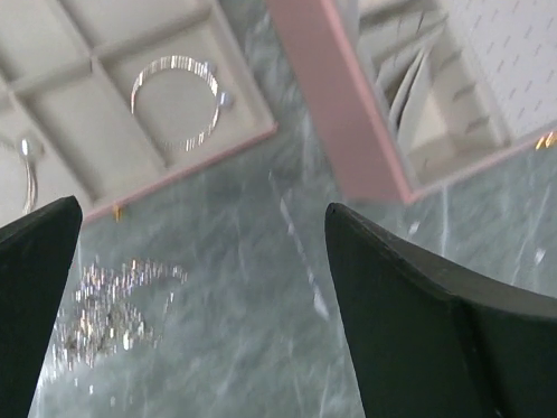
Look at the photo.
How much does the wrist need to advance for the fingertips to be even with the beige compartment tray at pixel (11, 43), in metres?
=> 0.145
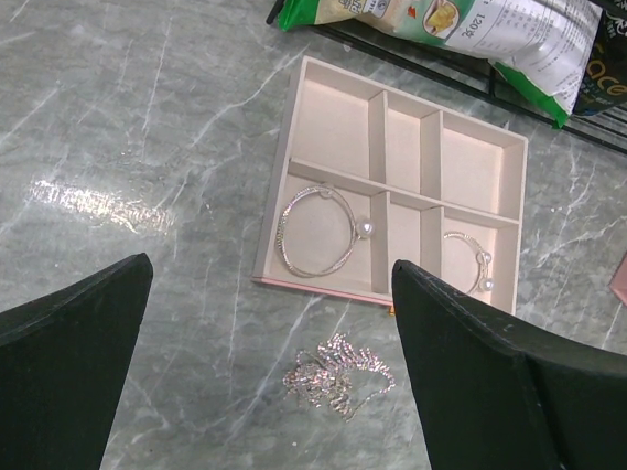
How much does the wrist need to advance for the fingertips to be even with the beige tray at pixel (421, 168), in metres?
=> 0.189
